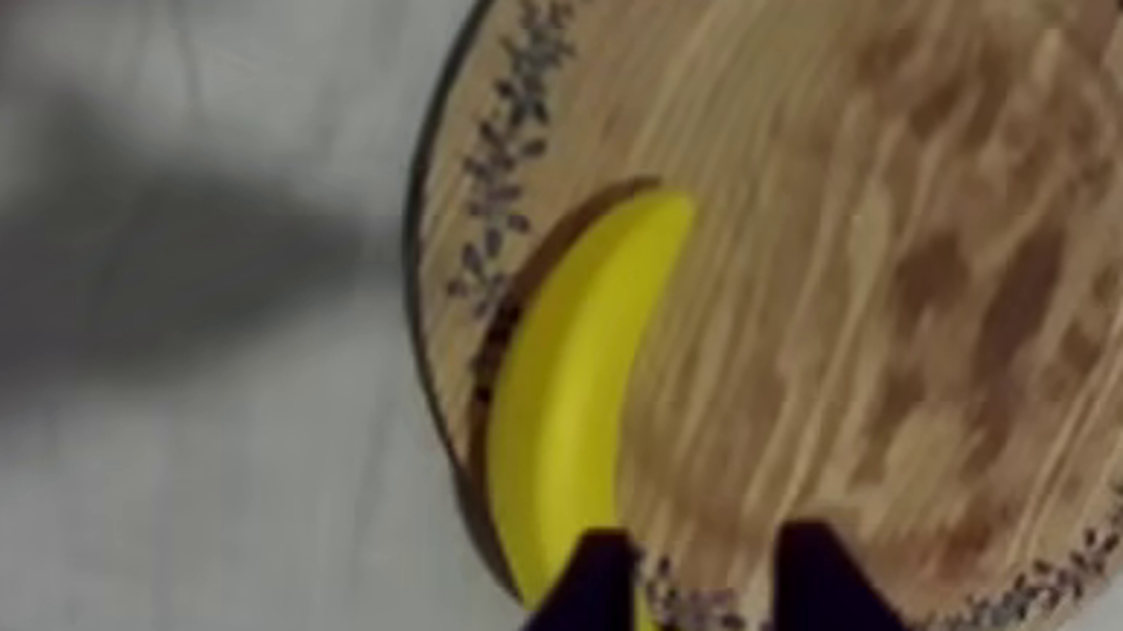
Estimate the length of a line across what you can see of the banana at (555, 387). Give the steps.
Real size ≈ 3.8 cm
Edge pixels: (502, 374), (620, 403)
Size in the image = √((620 - 502)² + (403 - 374)²) = 122 px
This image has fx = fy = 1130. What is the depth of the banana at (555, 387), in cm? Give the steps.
Distance = focal length × real size / size in the image = 1130 × 3.8 / 122 = 35.2 cm
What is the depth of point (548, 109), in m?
0.358
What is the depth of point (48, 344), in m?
0.320
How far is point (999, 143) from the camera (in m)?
0.403
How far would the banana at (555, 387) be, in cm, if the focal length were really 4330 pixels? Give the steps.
Distance = focal length × real size / size in the image = 4330 × 3.8 / 122 = 134.9 cm
